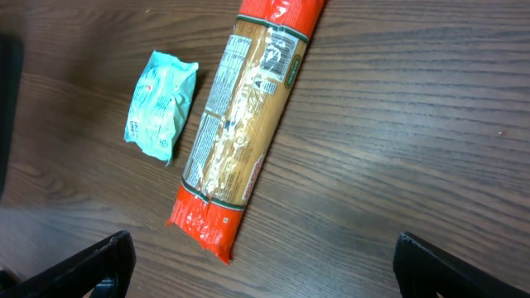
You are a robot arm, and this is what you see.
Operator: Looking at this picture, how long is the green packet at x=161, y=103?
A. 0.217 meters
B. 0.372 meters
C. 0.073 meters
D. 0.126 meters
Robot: D. 0.126 meters
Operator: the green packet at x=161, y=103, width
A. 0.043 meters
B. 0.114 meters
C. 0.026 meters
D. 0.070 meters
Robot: D. 0.070 meters
